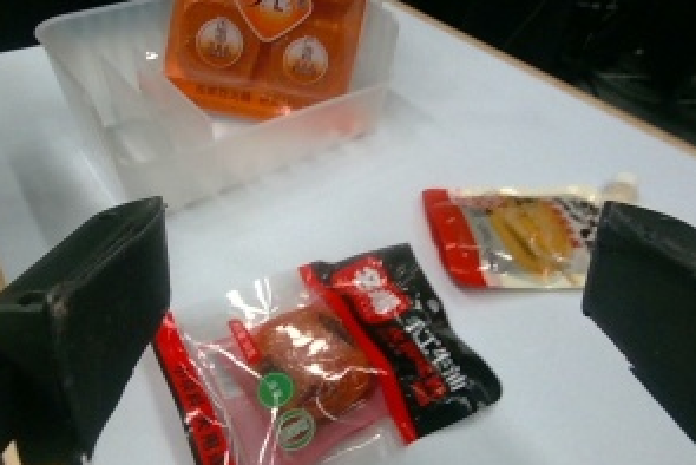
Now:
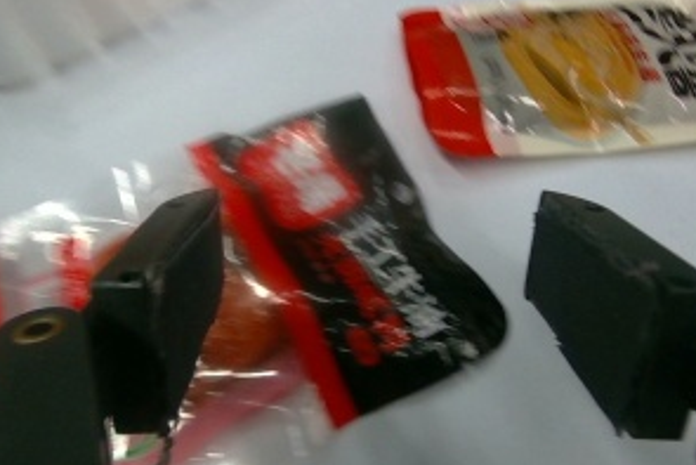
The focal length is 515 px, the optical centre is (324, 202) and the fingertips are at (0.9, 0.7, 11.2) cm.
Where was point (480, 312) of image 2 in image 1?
[484, 379]
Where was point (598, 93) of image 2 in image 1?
[547, 252]
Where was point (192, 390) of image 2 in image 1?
[318, 413]
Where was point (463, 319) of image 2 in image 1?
[476, 382]
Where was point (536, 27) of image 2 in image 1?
[508, 207]
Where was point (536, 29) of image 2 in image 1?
[508, 209]
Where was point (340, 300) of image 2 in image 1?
[406, 366]
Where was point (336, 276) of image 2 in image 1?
[402, 352]
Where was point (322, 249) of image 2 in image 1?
[392, 335]
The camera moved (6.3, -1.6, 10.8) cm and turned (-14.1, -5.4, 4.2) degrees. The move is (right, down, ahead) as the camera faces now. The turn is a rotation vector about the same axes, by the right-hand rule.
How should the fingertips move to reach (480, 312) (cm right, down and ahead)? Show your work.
Match in image 1: (484, 379)
Lens distortion: small
With the camera's turn undone = (484, 379) rotated by (14.1, 5.4, -4.2) degrees = (538, 236)
Shift in y = 236 − 312 = -76 px
Pixels from centre = 236 − 202 = 34 px
Depth = (focal length × move down − pixels from centre × move ahead) / shift = (515 × (-1.6) − 34 × 10.8) / (-76) = (-824 − 367.2) / (-76) = -1191.2 / (-76) = 15.7 cm
Right of the camera = (x − centre x) × depth / focal length = (480 − 324) × 15.7 / 515 = 4.8 cm
Down from the camera = (y − centre y) × depth / focal length = (312 − 202) × 15.7 / 515 = 3.4 cm
From the fingertips = (right, down, depth) − fingertips = (4.8, 3.4, 15.7) − (0.9, 0.7, 11.2) = (3.9, 2.7, 4.5) cm
Between the fingers? no
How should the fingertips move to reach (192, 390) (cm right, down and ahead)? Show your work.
Match in image 1: (318, 413)
Lens distortion: small
With the camera's turn undone = (318, 413) rotated by (14.1, 5.4, -4.2) degrees = (376, 275)
Shift in x = 376 − 192 = 184 px
Pixels from centre = 376 − 324 = 52 px
Depth = (focal length × move right − pixels from centre × move ahead) / shift = (515 × 6.3 − 52 × 10.8) / 184 = (3244.5 − 561.6) / 184 = 2682.9 / 184 = 14.6 cm
Right of the camera = (x − centre x) × depth / focal length = (192 − 324) × 14.6 / 515 = -3.7 cm
Down from the camera = (y − centre y) × depth / focal length = (390 − 202) × 14.6 / 515 = 5.3 cm
From the fingertips = (right, down, depth) − fingertips = (-3.7, 5.3, 14.6) − (0.9, 0.7, 11.2) = (-4.6, 4.6, 3.4) cm
Between the fingers? no
